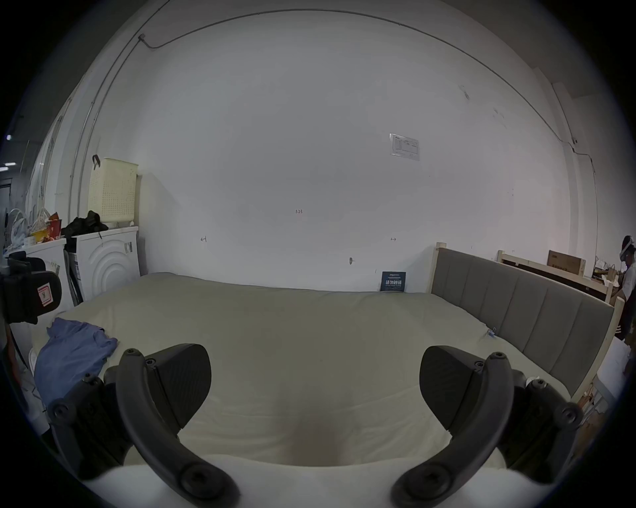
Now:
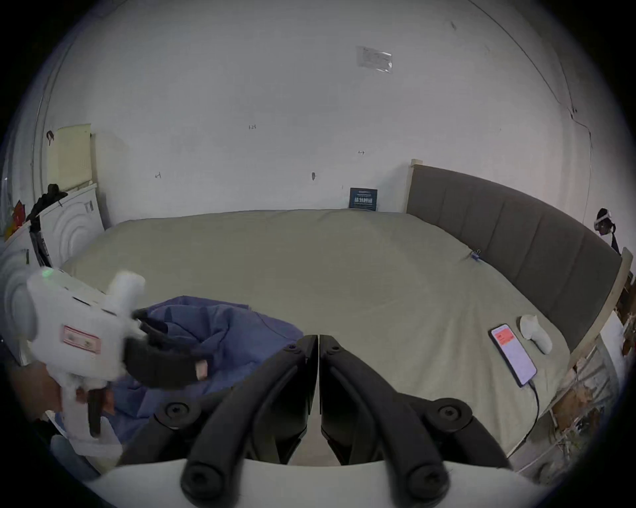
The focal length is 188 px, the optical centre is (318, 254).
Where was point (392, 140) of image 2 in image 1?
[419, 226]
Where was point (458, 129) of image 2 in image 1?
[476, 205]
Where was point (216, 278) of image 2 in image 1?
[281, 361]
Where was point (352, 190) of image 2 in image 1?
[384, 273]
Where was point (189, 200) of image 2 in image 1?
[233, 269]
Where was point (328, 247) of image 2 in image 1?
[371, 335]
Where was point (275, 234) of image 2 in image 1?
[322, 320]
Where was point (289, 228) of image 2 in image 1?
[333, 313]
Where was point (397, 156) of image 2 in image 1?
[424, 240]
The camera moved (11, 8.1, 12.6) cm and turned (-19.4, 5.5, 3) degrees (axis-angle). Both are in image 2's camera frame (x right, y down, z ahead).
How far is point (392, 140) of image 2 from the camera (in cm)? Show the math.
Same point in image 1: (419, 226)
Lens distortion: too large to triangulate
Depth by eye ≈ 93.2 cm
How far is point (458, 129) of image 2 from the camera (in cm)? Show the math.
Same point in image 1: (476, 205)
Lens distortion: too large to triangulate
Depth by eye ≈ 90.3 cm
